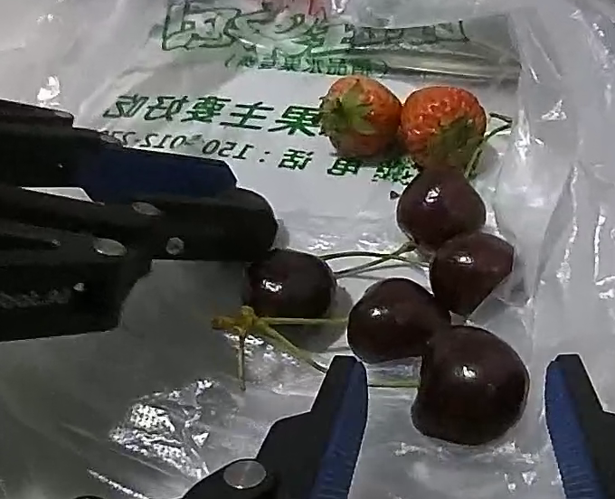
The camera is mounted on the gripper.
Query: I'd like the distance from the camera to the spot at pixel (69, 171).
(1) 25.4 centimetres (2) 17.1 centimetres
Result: (2) 17.1 centimetres
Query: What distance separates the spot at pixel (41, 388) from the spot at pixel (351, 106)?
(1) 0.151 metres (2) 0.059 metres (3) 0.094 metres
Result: (1) 0.151 metres
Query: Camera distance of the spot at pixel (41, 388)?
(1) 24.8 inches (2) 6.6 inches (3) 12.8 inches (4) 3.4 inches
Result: (2) 6.6 inches
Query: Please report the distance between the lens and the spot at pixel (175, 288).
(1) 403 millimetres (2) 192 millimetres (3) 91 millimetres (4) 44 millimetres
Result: (2) 192 millimetres
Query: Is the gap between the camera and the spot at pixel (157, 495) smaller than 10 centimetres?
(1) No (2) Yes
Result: (1) No
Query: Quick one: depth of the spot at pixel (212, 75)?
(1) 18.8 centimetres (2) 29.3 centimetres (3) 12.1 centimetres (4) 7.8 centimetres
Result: (2) 29.3 centimetres
